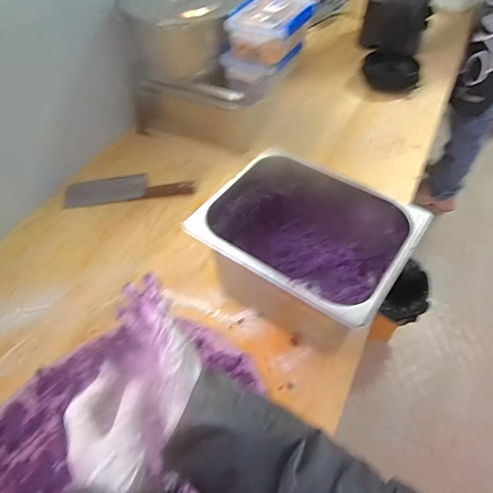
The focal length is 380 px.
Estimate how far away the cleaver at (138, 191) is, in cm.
91.5
